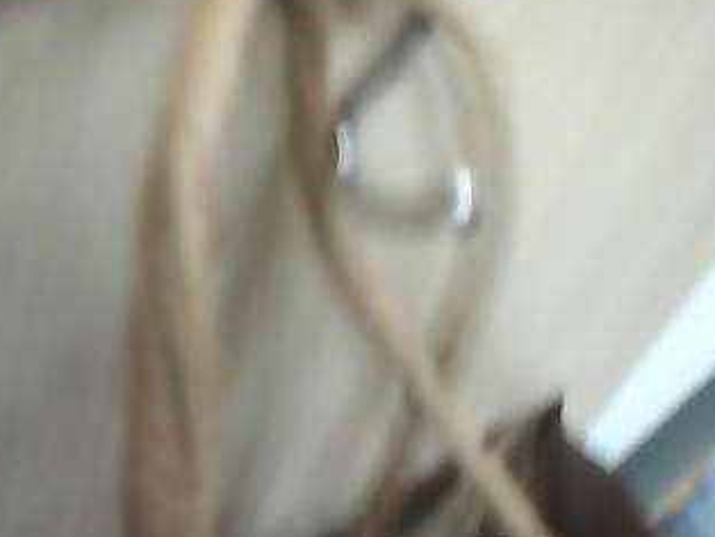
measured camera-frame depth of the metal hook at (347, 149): 96mm
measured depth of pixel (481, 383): 164mm
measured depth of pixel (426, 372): 135mm
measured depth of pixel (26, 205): 77mm
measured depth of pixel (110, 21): 70mm
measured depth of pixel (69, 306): 88mm
